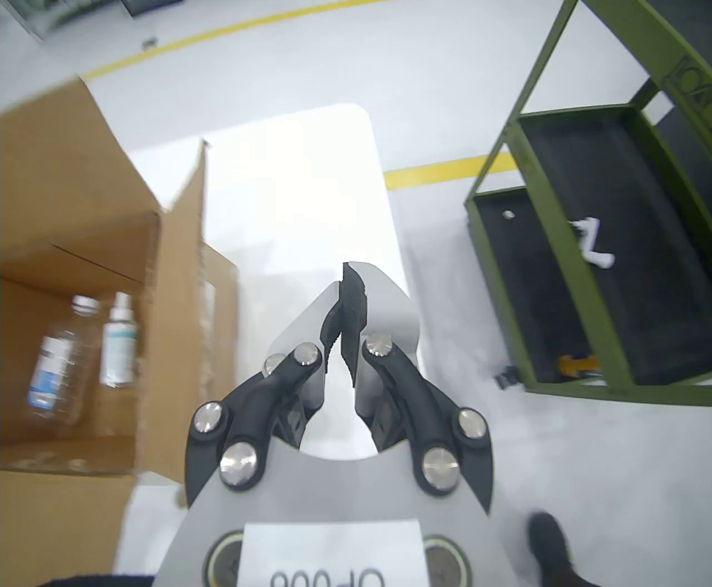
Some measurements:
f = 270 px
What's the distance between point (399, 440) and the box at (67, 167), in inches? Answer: 13.6 inches.
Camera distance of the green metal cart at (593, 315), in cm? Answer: 48.5 centimeters.
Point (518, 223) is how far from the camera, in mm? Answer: 901 millimeters.
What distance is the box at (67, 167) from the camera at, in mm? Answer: 227 millimeters.
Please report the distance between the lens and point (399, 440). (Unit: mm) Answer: 73 millimeters.
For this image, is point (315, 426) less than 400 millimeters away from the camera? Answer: Yes.
